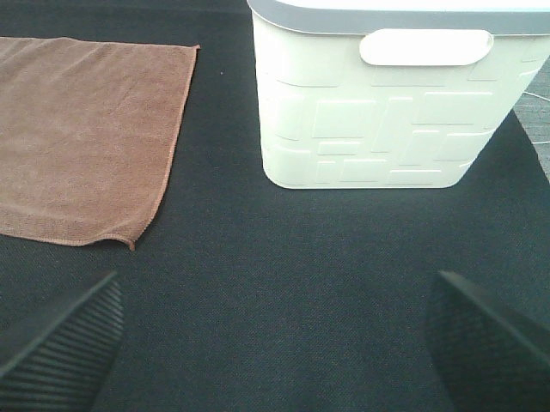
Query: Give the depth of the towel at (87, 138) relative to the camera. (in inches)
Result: 19.3 inches
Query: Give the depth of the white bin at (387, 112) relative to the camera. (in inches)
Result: 13.9 inches
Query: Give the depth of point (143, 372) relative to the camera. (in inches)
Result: 13.4 inches
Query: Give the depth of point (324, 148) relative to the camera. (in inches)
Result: 15.3 inches
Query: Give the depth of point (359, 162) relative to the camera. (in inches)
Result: 16.2 inches
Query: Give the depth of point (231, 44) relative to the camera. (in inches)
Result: 24.2 inches
